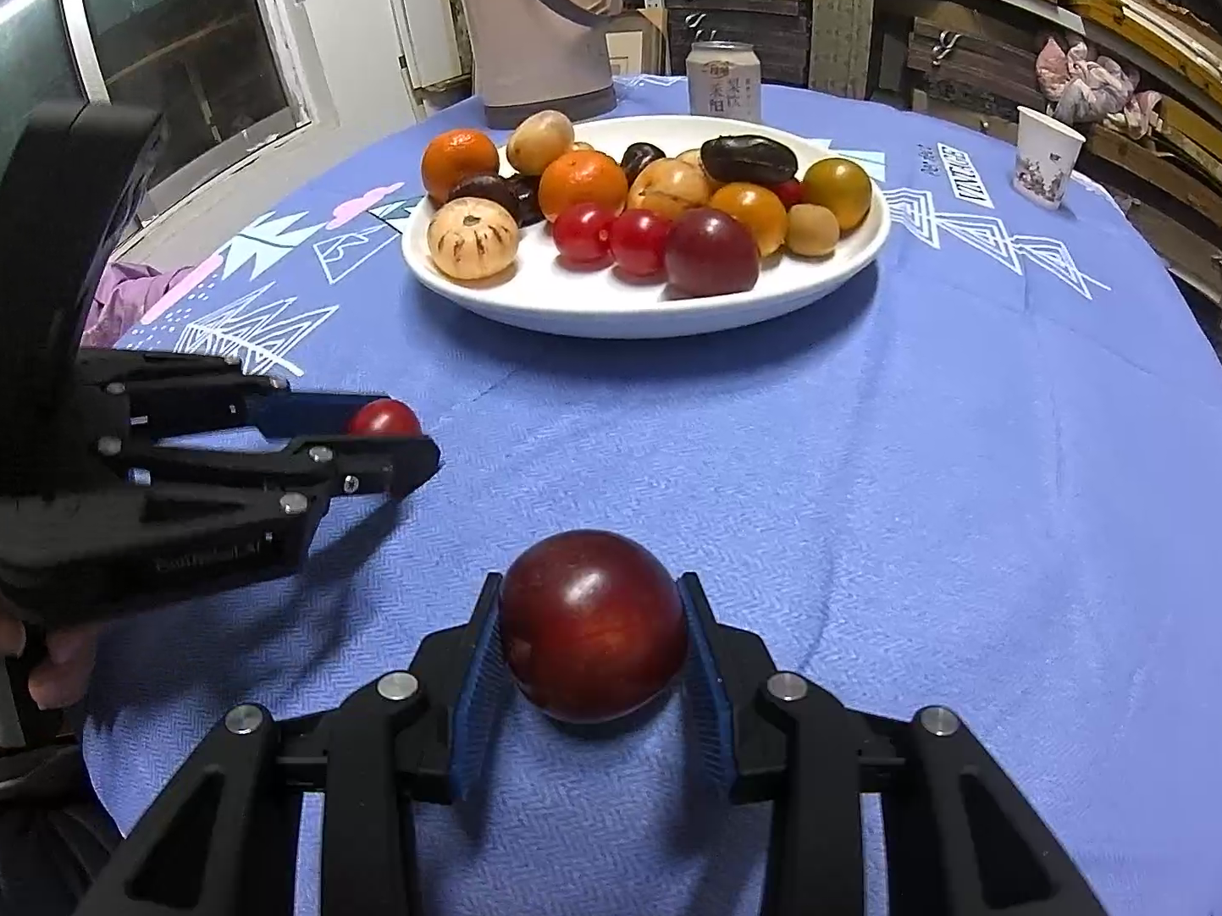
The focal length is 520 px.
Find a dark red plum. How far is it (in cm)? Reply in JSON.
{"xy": [594, 623], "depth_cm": 9.3}
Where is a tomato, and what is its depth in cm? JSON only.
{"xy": [383, 417], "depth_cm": 16.9}
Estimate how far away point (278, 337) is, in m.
0.261
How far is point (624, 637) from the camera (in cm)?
9.3
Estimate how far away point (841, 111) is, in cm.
45.0
